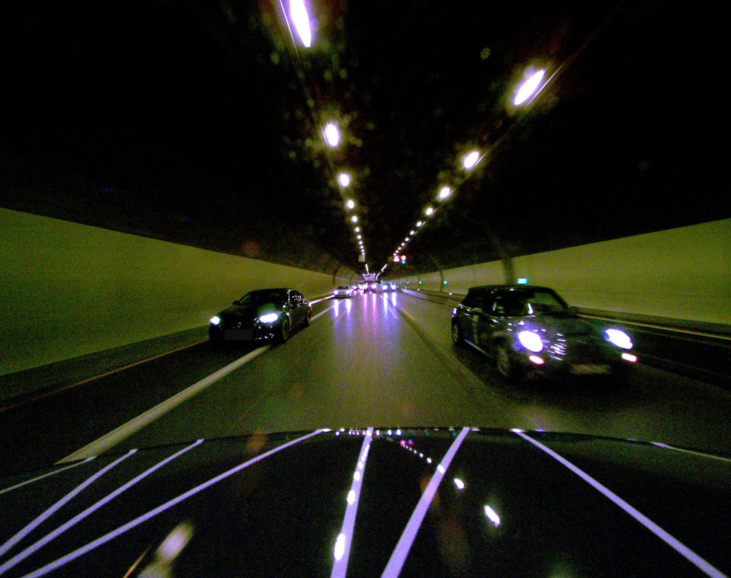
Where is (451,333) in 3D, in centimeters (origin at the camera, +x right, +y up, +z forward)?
(213, -108, 695)

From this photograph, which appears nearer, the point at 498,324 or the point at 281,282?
the point at 498,324

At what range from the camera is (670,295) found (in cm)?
931

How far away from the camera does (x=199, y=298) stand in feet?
36.8

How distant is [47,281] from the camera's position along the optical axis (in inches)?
239

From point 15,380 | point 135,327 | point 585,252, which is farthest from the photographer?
point 585,252

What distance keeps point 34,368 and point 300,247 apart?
17786 millimetres

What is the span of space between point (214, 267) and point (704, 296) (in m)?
17.1

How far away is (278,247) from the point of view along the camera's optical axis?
1843 cm

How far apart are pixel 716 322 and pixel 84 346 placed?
16.5 meters

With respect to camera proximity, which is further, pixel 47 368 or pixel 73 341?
pixel 73 341

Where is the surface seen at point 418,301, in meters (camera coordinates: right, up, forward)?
(4.46, -0.99, 23.65)

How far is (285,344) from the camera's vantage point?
779 centimetres

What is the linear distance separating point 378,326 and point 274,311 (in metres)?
4.15

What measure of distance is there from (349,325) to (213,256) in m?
6.38

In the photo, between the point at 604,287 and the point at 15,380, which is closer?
the point at 15,380

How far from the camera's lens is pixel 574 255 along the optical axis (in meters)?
13.6

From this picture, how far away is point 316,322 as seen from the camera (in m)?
12.3

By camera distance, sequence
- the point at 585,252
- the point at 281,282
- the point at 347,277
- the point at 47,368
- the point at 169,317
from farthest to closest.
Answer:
the point at 347,277
the point at 281,282
the point at 585,252
the point at 169,317
the point at 47,368

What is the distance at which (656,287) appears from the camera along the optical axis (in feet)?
32.1

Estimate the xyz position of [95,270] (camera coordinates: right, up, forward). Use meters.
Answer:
(-6.60, 0.46, 7.08)

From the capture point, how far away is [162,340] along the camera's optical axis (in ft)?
28.9

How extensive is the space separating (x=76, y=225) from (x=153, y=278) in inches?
107
